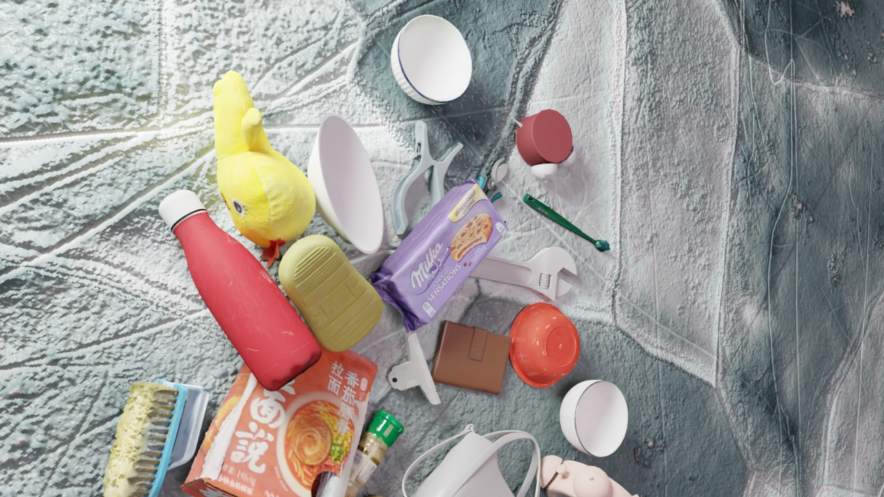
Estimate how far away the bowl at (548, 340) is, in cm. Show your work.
Edges: (543, 302), (543, 388)
Actual size across the line of sight ≈ 13.0 cm
Size in the image = 388 - 302 = 86 px
Focal length ≈ 630 px
Distance from the camera = focal length * actual size / size in the image = 630 * 13.0 / 86 = 95.2 cm
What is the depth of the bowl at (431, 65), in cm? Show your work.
Edges: (432, 14), (432, 105)
Actual size across the line of sight ≈ 12.4 cm
Size in the image = 105 - 14 = 91 px
Distance from the camera = focal length * actual size / size in the image = 630 * 12.4 / 91 = 85.8 cm
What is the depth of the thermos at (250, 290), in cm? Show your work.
Edges: (172, 192), (298, 375)
Actual size across the line of sight ≈ 24.0 cm
Size in the image = sqrt((298 - 172)^2 + (375 - 192)^2) = 222 px
Distance from the camera = focal length * actual size / size in the image = 630 * 24.0 / 222 = 68.1 cm
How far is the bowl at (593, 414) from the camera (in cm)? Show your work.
Edges: (596, 379), (596, 457)
Actual size across the line of sight ≈ 12.0 cm
Size in the image = 457 - 379 = 78 px
Distance from the camera = focal length * actual size / size in the image = 630 * 12.0 / 78 = 96.9 cm
